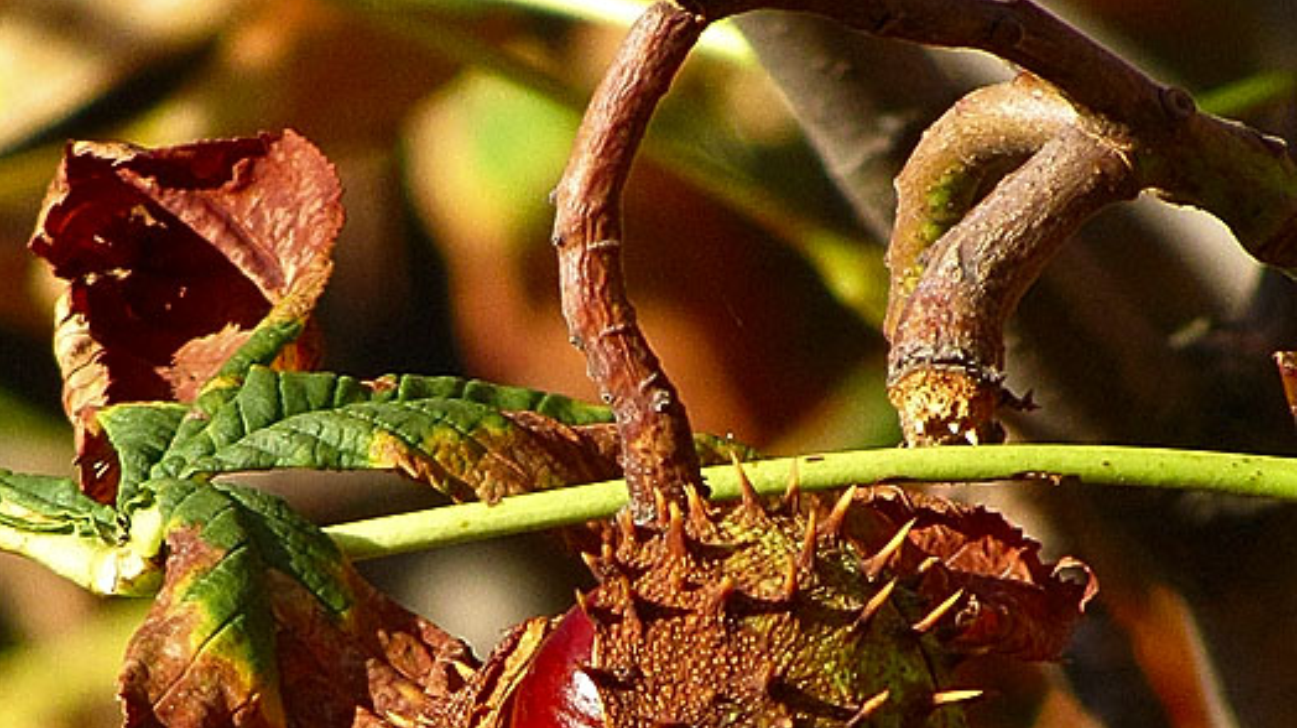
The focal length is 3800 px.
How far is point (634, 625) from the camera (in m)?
0.371
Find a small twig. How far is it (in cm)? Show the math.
Location: (605, 273)
Endpoints: (629, 30), (634, 516)
Size in pixels = √((634 − 629)² + (516 − 30)²) = 486 px
True size ≈ 4.6 cm
Depth = focal length × true size ÷ size in pixels = 3800 × 4.6 ÷ 486 = 36.0 cm
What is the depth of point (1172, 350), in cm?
46.3
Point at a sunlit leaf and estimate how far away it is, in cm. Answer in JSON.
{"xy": [268, 689], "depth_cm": 39.4}
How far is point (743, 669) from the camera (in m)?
0.368
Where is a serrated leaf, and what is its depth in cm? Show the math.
Location: (372, 432)
Endpoints: (100, 422), (615, 437)
Size in pixels = √((615 − 100)² + (437 − 422)²) = 515 px
True size ≈ 5.4 cm
Depth = focal length × true size ÷ size in pixels = 3800 × 5.4 ÷ 515 = 39.8 cm
